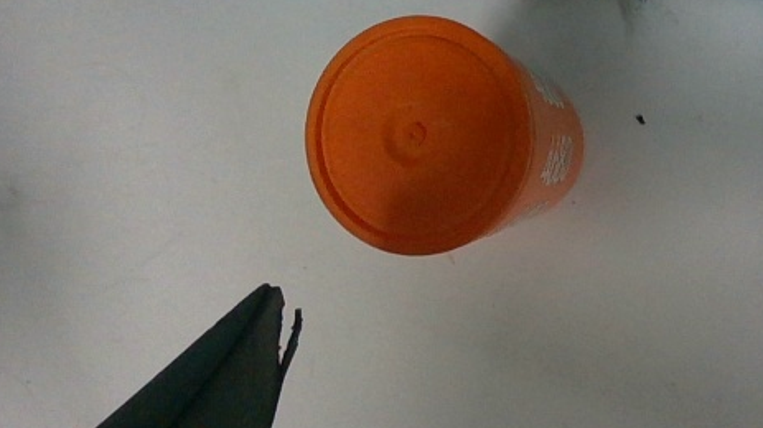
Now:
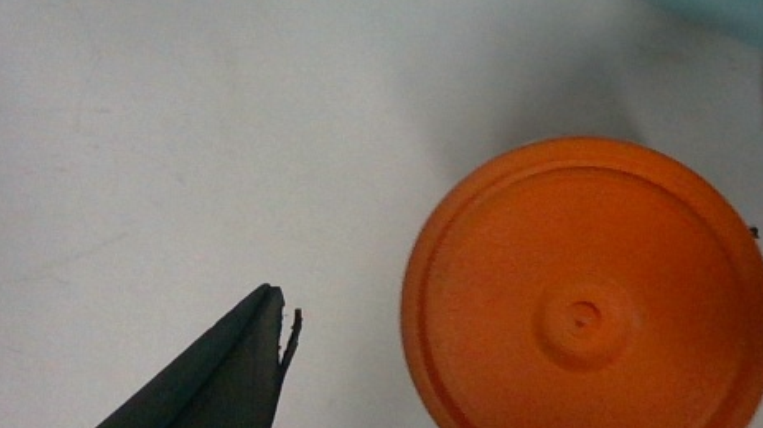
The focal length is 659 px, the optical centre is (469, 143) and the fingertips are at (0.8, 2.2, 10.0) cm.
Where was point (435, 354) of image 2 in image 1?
[333, 181]
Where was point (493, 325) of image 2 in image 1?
[362, 150]
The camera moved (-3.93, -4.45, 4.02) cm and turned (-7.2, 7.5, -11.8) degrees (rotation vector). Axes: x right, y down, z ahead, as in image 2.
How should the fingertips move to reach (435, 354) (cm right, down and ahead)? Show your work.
Same point in image 1: (333, 181)
Lens distortion: small
With the camera's turn undone = (333, 181) rotated by (7.2, -7.5, 11.8) degrees = (243, 59)
Parallax in y = 59 - 354 = -295 px
Pixels from centre = 59 - 143 = -84 px
Depth = (focal length · move down - pixels from centre · move ahead) / parallax = (659 · (-4.45) - (-84) · 4.02) / (-295) = (-2932.55 - (-337.68)) / (-295) = -2594.87 / (-295) = 8.8 cm
Right of the camera = (x - centre x) · depth / focal length = (435 - 469) · 8.8 / 659 = -0.5 cm
Down from the camera = (y - centre y) · depth / focal length = (354 - 143) · 8.8 / 659 = 2.8 cm
Offset = (right, down, depth) - fingertips = (-0.5, 2.8, 8.8) - (0.8, 2.2, 10.0) = (-1.3, 0.6, -1.2) cm
Would closing now pinch that exact spot? yes
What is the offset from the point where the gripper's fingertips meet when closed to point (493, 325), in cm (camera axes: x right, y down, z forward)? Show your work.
Same point in image 1: (362, 150)
Lens distortion: small
With the camera's turn undone = (362, 150) rotated by (7.2, -7.5, 11.8) degrees = (280, 34)
Parallax in y = 34 - 325 = -291 px
Pixels from centre = 34 - 143 = -109 px
Depth = (focal length · move down - pixels from centre · move ahead) / parallax = (659 · (-4.45) - (-109) · 4.02) / (-291) = (-2932.55 - (-438.18)) / (-291) = -2494.37 / (-291) = 8.6 cm
Right of the camera = (x - centre x) · depth / focal length = (493 - 469) · 8.6 / 659 = 0.3 cm
Down from the camera = (y - centre y) · depth / focal length = (325 - 143) · 8.6 / 659 = 2.4 cm
Offset = (right, down, depth) - fingertips = (0.3, 2.4, 8.6) - (0.8, 2.2, 10.0) = (-0.5, 0.2, -1.4) cm
Would closing now pinch that exact spot? yes
